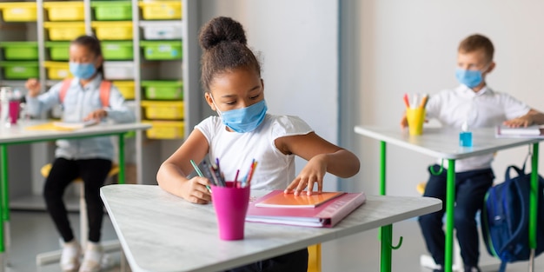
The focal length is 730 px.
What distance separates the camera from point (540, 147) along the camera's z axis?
161 inches

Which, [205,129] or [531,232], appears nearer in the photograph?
[205,129]

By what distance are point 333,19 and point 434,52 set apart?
62 cm

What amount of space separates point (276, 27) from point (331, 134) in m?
0.74

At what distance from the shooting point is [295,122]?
202 centimetres

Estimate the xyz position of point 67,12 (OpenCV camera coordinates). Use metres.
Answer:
(-1.29, -0.78, 4.57)

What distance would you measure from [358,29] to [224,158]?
2.56 meters

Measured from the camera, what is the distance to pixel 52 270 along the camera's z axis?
3.49 metres

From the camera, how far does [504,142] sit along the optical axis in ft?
9.20

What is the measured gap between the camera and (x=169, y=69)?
4.90 meters

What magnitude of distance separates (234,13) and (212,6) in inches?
6.4

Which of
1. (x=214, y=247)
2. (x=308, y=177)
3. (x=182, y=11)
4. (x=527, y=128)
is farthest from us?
(x=182, y=11)

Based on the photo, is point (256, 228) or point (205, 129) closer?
point (256, 228)

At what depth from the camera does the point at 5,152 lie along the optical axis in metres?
3.63

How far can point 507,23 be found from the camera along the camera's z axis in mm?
4078

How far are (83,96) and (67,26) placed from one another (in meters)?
0.99

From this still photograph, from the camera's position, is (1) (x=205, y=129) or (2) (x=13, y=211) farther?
(2) (x=13, y=211)

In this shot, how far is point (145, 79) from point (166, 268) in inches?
140

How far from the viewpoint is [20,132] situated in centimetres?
319

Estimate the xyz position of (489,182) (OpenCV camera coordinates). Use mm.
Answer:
(954, 202, 3188)

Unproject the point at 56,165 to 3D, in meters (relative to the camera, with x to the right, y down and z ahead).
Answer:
(-1.06, 0.15, 3.60)

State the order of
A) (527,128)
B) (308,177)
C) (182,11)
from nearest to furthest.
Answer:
(308,177) → (527,128) → (182,11)

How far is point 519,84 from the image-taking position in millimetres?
4090
